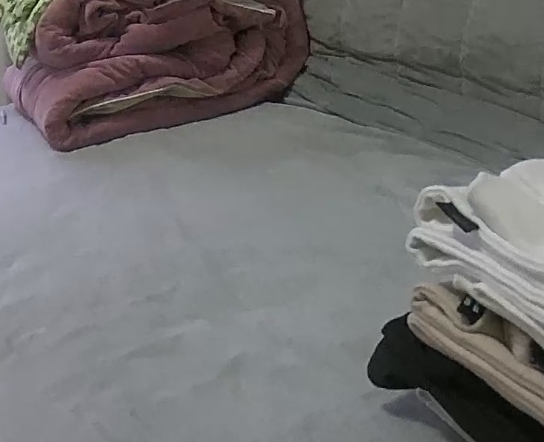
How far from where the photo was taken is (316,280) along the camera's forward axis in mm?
447

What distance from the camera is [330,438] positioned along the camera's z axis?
29.1 centimetres

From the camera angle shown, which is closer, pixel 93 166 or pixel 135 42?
pixel 93 166

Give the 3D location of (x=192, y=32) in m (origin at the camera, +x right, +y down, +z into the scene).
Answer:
(-0.141, -0.337, 0.939)

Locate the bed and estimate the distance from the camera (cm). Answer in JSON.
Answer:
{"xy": [100, 293], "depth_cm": 44.8}

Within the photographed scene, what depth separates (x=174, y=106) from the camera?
949 millimetres

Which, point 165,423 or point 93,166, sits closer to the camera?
point 165,423

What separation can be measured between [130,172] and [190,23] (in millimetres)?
352

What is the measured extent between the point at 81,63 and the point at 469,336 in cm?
83.1

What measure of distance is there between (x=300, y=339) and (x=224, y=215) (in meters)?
0.231

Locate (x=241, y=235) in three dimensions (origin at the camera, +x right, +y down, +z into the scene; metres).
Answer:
(-0.029, 0.013, 0.530)

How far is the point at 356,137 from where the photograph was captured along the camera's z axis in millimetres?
793

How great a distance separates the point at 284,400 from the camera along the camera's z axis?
0.323 meters

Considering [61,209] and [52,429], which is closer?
[52,429]

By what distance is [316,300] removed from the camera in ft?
1.383

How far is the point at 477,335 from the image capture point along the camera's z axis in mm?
252

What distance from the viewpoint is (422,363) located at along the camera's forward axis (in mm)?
280

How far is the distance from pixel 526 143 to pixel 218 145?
42.2cm
